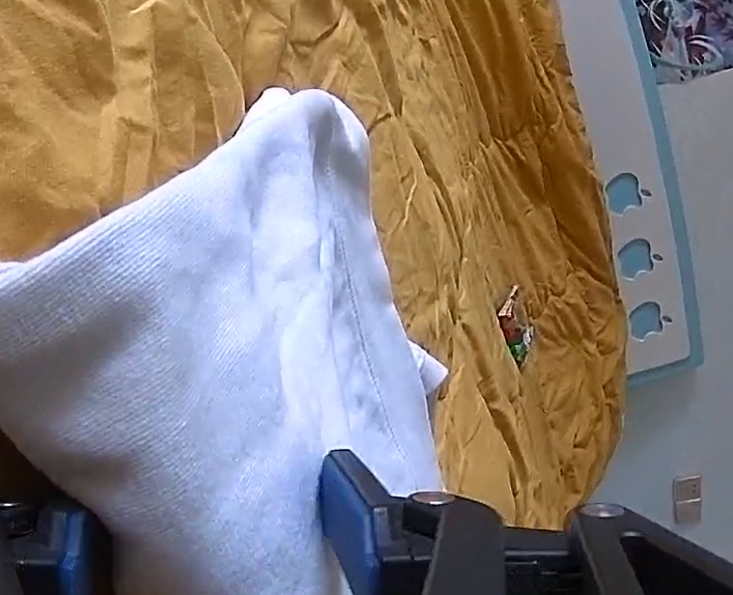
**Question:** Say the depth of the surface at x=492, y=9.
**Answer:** approx. 1.38 m

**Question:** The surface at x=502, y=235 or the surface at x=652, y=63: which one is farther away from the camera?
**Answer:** the surface at x=652, y=63

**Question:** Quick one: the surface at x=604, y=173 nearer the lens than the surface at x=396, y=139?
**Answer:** nope

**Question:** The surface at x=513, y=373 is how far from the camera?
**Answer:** approx. 1.13 m

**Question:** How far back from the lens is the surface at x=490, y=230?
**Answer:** approx. 1.23 m

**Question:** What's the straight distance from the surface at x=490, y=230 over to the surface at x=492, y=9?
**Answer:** approx. 0.46 m

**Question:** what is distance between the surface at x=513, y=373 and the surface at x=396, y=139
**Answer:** approx. 0.69 m

